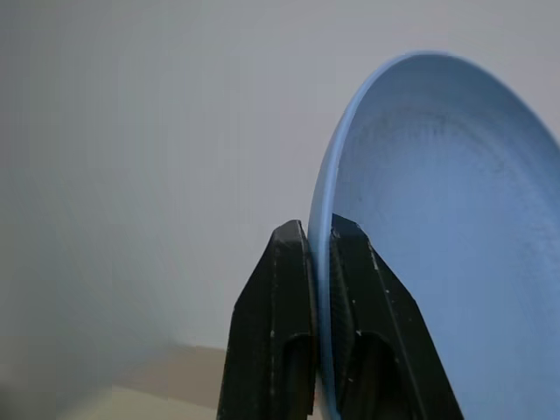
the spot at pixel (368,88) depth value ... 11.3 centimetres
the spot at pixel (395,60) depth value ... 12.4 centimetres
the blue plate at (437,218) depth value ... 14.6 centimetres
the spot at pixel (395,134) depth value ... 13.8 centimetres
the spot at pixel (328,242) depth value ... 7.5 centimetres
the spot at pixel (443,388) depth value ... 5.6 centimetres
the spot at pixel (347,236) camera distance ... 7.4 centimetres
